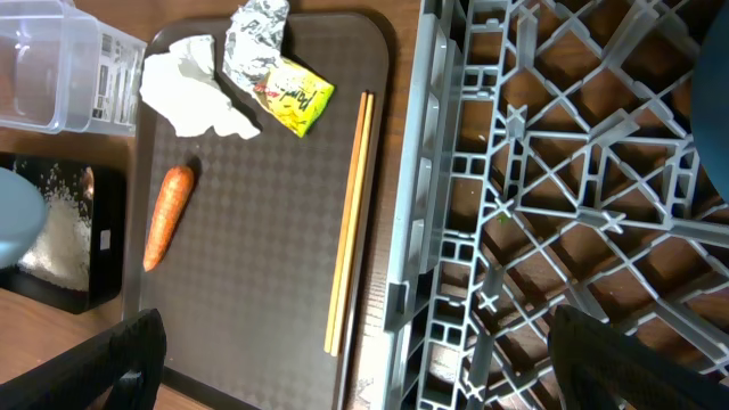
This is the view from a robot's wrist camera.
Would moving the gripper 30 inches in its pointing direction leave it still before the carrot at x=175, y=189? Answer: No
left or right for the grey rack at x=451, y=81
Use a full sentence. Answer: To center on the grey rack at x=451, y=81, the arm must translate right.
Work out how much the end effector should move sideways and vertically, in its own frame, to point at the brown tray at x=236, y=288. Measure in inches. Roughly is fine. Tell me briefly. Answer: It's 5 inches left and 7 inches down.
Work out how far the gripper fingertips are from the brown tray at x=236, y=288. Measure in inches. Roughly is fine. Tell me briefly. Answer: The brown tray lies roughly 13 inches from the fingertips.
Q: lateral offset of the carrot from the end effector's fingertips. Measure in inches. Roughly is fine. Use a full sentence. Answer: The arm's lateral step to align the jaws with the carrot is 8 inches left.
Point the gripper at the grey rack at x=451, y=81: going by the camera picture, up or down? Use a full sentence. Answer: Per the wrist feed, pointing the jaws at the grey rack at x=451, y=81 needs a move up.
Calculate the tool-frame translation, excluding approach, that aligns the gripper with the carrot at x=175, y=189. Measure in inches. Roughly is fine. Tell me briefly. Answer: Move the gripper 8 inches left and 3 inches down.
